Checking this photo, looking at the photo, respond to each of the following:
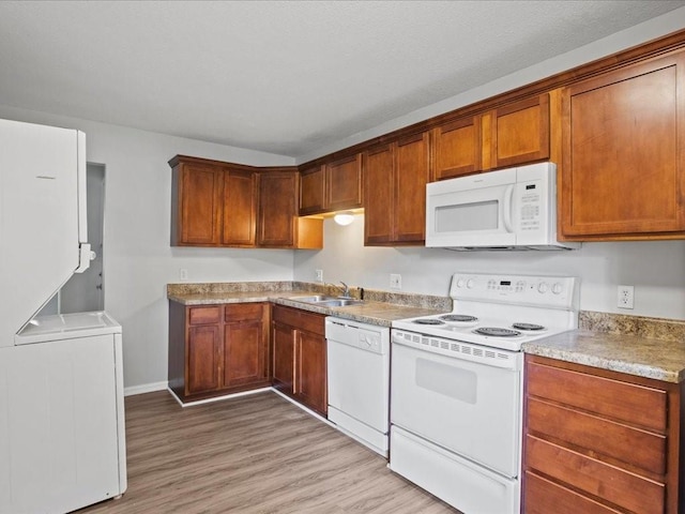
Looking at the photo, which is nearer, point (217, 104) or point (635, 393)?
point (635, 393)

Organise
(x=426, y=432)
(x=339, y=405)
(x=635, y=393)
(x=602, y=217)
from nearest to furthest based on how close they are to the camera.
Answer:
(x=635, y=393)
(x=602, y=217)
(x=426, y=432)
(x=339, y=405)

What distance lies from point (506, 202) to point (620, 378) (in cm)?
102

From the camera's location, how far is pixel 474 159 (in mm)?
2447

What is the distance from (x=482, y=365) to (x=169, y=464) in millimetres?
1997

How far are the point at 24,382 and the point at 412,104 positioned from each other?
118 inches

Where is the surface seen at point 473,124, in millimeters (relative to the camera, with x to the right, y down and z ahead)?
(794, -800, 2455)

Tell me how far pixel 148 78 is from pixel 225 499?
261 centimetres

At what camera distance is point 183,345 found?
11.5ft

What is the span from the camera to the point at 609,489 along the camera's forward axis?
5.13 feet

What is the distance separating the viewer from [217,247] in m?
4.12

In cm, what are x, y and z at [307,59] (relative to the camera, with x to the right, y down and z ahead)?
(-21, -117, 241)

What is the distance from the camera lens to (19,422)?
6.34ft

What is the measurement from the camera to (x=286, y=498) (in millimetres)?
2191

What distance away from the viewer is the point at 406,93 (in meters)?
2.94

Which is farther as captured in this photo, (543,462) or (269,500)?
(269,500)

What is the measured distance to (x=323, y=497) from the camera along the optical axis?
2.20 metres

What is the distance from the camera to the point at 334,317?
2.99 m

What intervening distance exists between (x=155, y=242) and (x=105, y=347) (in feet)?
6.39

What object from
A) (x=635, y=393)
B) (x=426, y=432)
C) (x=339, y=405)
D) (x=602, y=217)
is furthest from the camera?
(x=339, y=405)

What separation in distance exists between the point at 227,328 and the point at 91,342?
5.10 ft

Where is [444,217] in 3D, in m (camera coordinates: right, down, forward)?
(0.65, -0.25, 2.59)

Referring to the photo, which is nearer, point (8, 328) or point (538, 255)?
point (8, 328)
